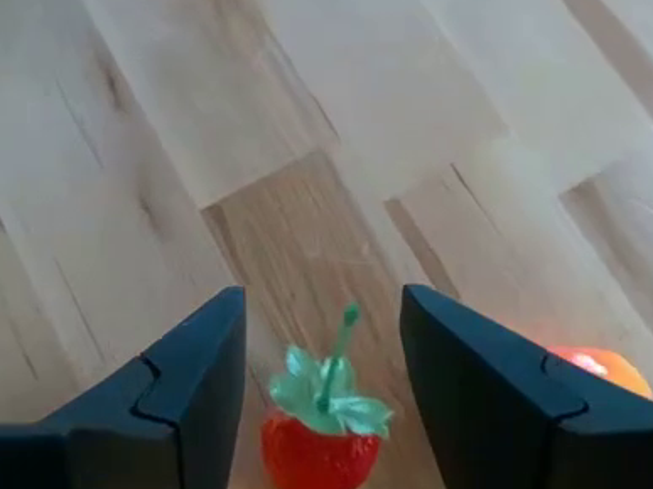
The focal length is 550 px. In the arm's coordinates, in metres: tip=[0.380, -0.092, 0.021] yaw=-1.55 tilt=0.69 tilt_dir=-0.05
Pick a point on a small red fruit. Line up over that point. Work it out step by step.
Small red fruit: pixel (319, 444)
Spot straight below the gripper: (318, 320)
Gap right in the image ≈ -0.003 m
Gap up in the image ≈ -0.027 m
Image right, in the arm's axes = (cos(yaw), sin(yaw)) = (cos(-1.55), sin(-1.55)) = (0.021, -1.000)
Image up, in the arm's axes = (-sin(yaw), cos(yaw)) = (1.000, 0.021)
Move = gap right × image right + gap up × image up = -0.003 × (0.021, -1.000) + (-0.027) × (1.000, 0.021) = (-0.027, 0.002) m
Goal = tip + move = (0.380, -0.092) + (-0.027, 0.002) = (0.353, -0.090) m
Distance to move = √((-0.027)² + 0.002²) = 0.027 m
Lined up before the move (within 0.02 m)? 0.027 ≥ 0.02, so no
